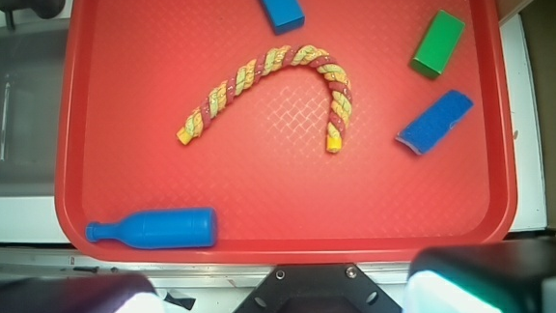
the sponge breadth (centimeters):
3
